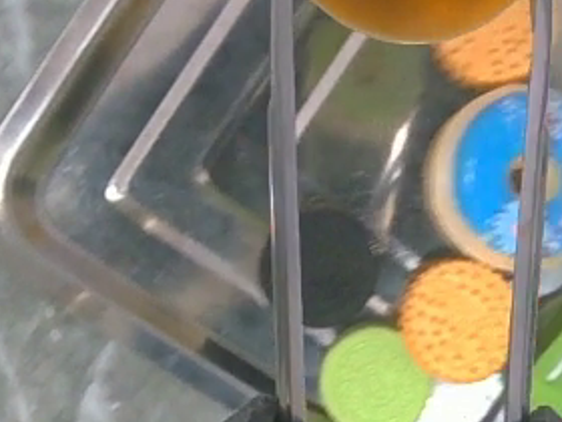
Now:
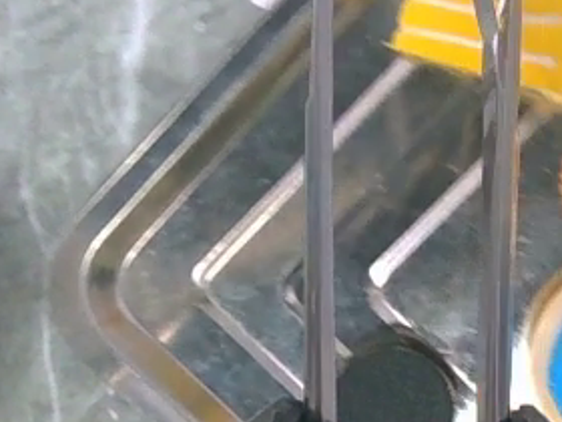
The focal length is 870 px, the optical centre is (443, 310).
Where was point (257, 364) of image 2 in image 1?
[187, 257]
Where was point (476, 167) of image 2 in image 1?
[353, 37]
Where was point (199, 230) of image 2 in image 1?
[109, 140]
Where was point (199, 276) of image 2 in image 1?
[117, 184]
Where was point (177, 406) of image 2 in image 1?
[117, 309]
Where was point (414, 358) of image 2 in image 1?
[335, 223]
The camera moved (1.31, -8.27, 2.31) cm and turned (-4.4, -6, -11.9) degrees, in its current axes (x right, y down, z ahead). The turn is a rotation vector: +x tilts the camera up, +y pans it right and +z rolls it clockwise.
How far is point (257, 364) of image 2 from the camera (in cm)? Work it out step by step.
Match in image 1: (187, 257)
Lens distortion: small
Without the rotation = (187, 257) rotated by (4.4, 6, 11.9) degrees = (304, 150)
Parallax in y = 150 - 364 = -214 px
Pixels from centre = 150 - 310 = -160 px
Depth = (focal length * move down - pixels from centre * move ahead) / parallax = (870 * (-8.27) - (-160) * 2.31) / (-214) = (-7194.9 - (-369.6)) / (-214) = -6825.3 / (-214) = 31.9 cm
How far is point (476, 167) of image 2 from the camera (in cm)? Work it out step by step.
Match in image 1: (353, 37)
Lens distortion: small
Without the rotation = (353, 37) rotated by (4.4, 6, 11.9) degrees = (509, -41)
Parallax in y = -41 - 167 = -208 px
Pixels from centre = -41 - 310 = -351 px
Depth = (focal length * move down - pixels from centre * move ahead) / parallax = (870 * (-8.27) - (-351) * 2.31) / (-208) = (-7194.9 - (-810.81)) / (-208) = -6384.09 / (-208) = 30.7 cm
